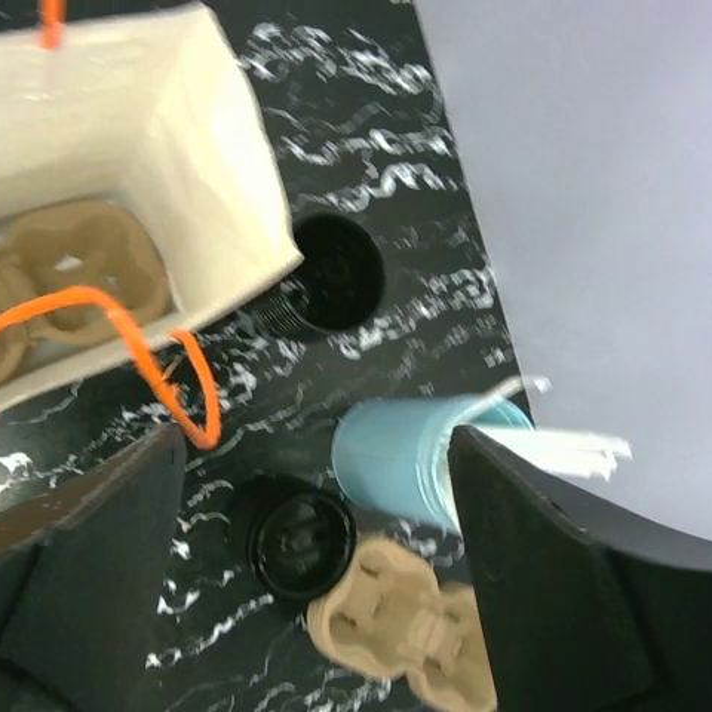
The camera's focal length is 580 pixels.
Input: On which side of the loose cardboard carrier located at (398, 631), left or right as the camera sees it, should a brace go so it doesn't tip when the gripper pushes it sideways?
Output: right
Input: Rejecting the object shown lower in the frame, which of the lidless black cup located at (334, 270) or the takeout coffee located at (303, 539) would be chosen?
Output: the lidless black cup
